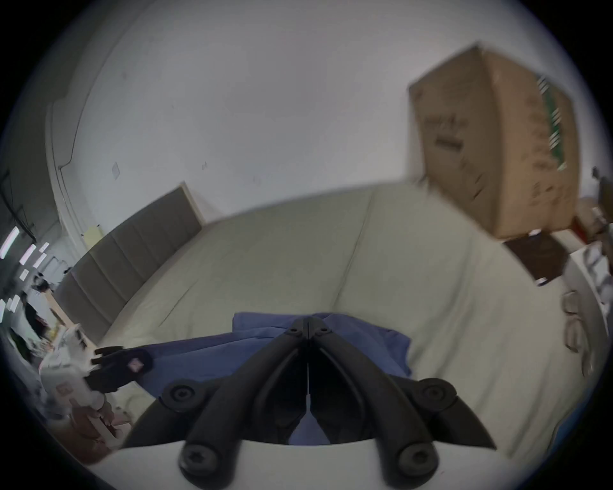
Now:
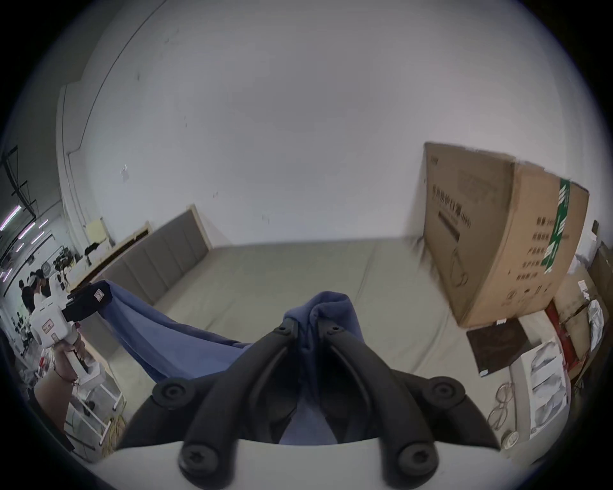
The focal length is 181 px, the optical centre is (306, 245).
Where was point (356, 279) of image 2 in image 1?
[361, 213]
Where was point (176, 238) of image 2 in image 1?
[167, 214]
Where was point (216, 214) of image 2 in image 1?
[207, 186]
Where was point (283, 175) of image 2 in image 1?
[271, 131]
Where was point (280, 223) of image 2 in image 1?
[273, 182]
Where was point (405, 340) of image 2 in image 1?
[435, 255]
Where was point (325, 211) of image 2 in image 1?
[318, 160]
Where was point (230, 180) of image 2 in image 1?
[218, 147]
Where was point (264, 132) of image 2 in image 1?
[249, 93]
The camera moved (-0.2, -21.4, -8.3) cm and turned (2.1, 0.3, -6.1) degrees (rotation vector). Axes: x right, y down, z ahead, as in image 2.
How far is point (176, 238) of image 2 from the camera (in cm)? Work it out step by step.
Match in image 1: (167, 214)
Lens distortion: too large to triangulate
Depth by eye ~ 102.9 cm
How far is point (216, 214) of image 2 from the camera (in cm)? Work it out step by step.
Match in image 1: (207, 186)
Lens distortion: too large to triangulate
Depth by eye ~ 119.1 cm
